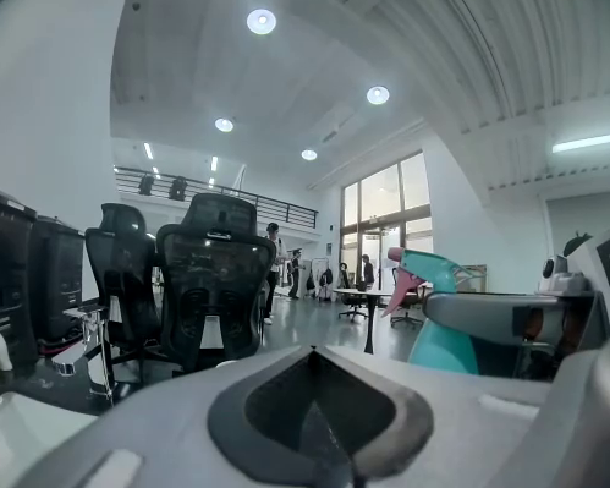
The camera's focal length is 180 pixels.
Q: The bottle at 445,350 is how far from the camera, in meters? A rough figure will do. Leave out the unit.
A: 0.11
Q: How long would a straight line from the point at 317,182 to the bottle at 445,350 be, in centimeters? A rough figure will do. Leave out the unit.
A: 684
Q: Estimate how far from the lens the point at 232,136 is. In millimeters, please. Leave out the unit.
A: 5017
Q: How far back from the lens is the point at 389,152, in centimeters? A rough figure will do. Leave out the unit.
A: 456
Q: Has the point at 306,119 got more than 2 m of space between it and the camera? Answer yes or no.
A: Yes
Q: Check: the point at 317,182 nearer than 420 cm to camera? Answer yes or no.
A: No
